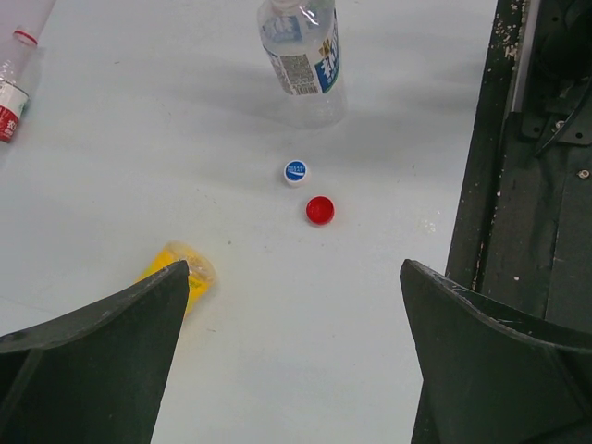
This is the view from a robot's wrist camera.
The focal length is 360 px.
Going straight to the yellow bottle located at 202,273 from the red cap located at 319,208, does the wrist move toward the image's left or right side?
Left.
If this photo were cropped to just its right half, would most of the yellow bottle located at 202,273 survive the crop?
No.
